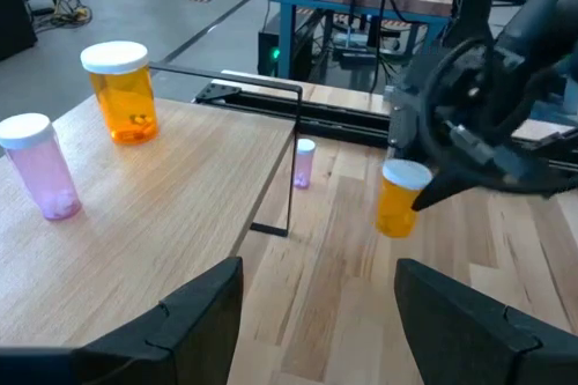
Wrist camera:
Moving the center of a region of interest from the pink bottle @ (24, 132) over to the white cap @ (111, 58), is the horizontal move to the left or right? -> Right
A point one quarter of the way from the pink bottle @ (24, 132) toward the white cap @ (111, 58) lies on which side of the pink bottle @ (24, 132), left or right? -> Right
